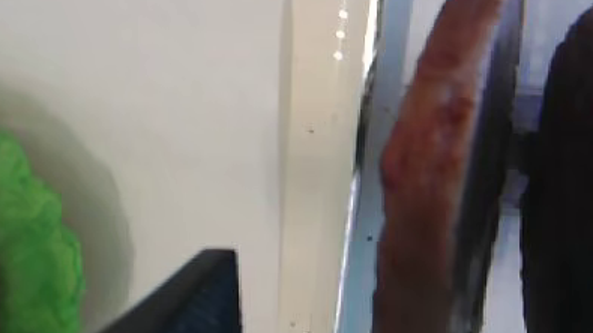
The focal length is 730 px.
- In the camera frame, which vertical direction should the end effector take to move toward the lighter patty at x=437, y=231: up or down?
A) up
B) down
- A
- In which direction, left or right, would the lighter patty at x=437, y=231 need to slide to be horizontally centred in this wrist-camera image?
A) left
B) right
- A
